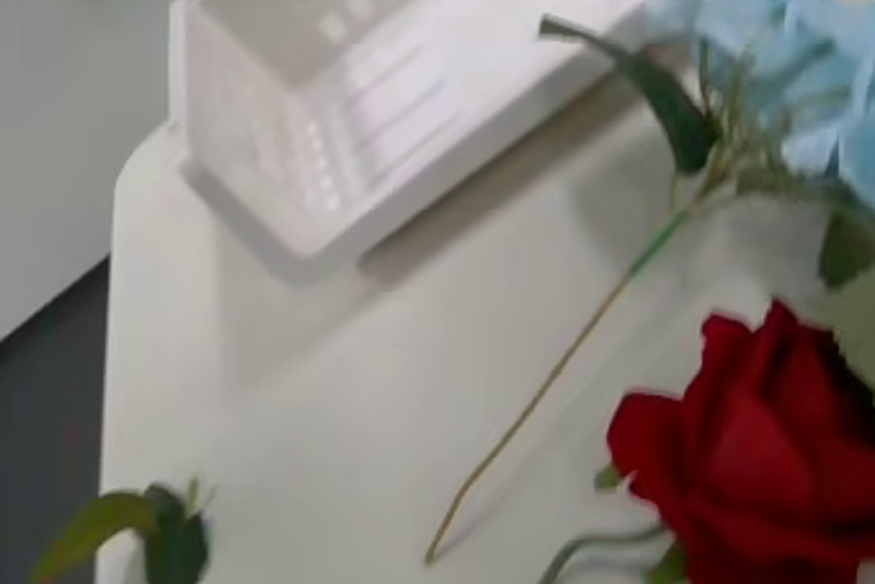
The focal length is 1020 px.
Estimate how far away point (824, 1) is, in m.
0.358
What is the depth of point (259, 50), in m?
0.746
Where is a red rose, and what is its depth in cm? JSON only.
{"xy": [775, 476], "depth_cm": 27.7}
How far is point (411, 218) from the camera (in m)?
0.542
